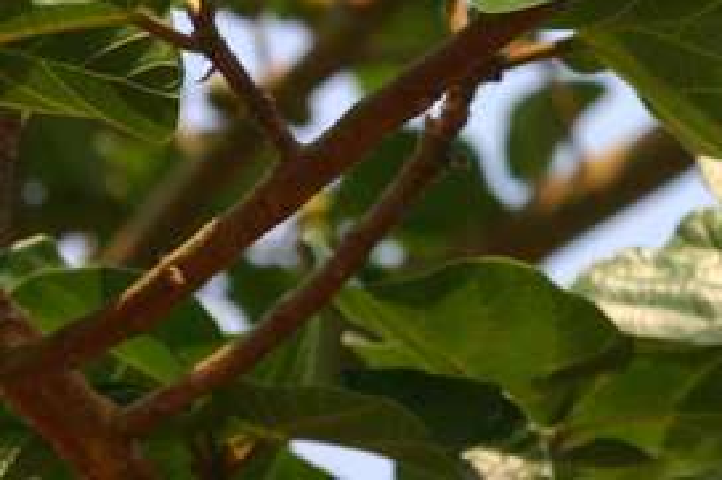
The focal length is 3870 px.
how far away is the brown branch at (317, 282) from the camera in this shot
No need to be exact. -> It's 101cm away.
